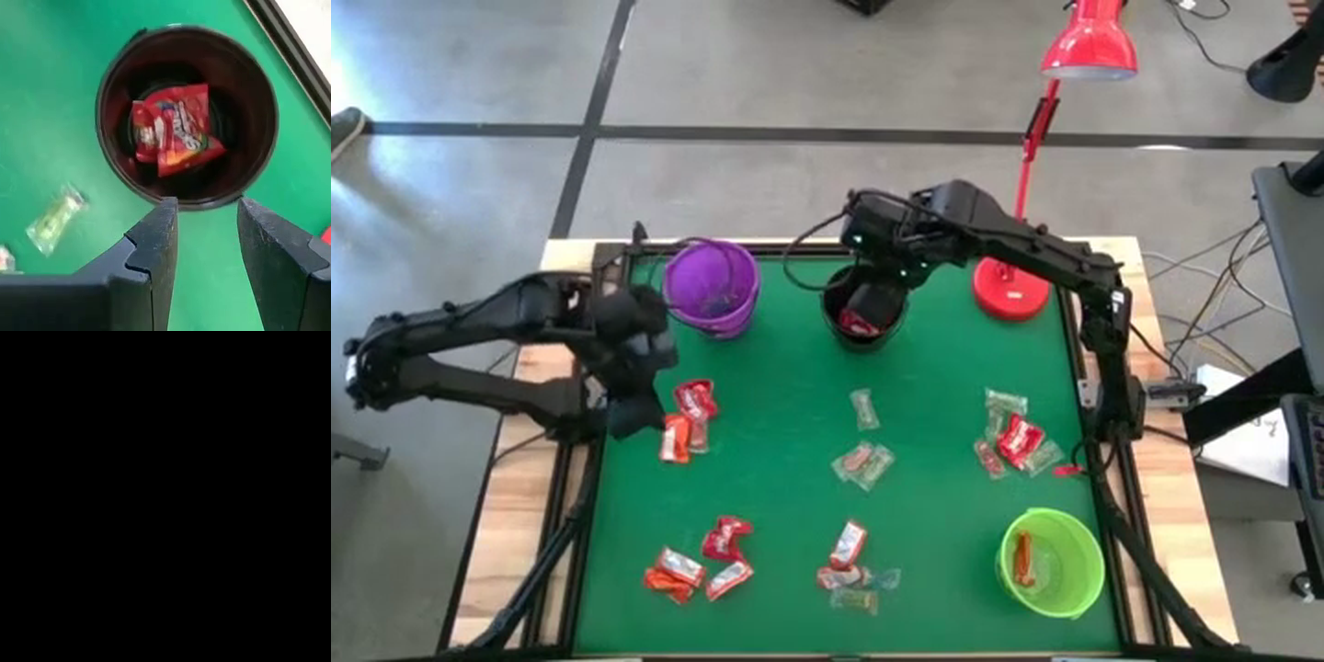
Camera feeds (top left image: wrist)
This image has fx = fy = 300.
Question: I need the width of the black cup located at <248, 119>.
Answer: 146 millimetres

Question: From the camera, how far is the black cup located at <248, 119>?
Answer: 292 millimetres

